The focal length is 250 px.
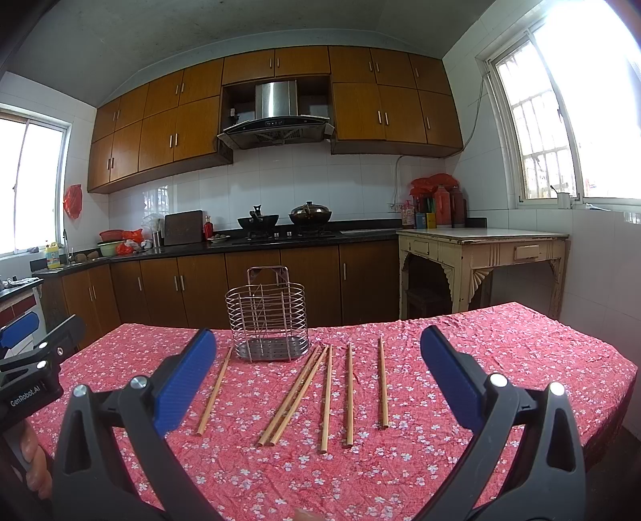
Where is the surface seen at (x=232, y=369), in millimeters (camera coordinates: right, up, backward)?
(-155, -192, -389)

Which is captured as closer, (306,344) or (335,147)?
(306,344)

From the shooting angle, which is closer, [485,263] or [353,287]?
[485,263]

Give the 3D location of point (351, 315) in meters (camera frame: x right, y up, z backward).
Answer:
(0.207, -0.356, -1.600)

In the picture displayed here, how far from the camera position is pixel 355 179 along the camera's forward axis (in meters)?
2.003

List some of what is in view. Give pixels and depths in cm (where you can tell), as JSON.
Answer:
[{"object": "red floral tablecloth", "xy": [501, 361], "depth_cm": 32.1}, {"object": "wire holder", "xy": [267, 321]}]

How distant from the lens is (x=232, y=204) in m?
1.987

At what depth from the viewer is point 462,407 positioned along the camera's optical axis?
0.215 feet

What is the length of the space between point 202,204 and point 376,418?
7.095 feet

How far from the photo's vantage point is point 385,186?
202.0cm

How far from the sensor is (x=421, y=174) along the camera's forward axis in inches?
79.42

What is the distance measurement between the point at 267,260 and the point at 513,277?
5.375ft

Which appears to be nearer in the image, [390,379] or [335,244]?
[390,379]

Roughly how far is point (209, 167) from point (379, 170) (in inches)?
58.87

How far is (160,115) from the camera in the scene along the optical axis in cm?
148.6

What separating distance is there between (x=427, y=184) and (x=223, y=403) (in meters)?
2.079

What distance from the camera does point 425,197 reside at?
1.900 meters

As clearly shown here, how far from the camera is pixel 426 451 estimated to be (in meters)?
0.190
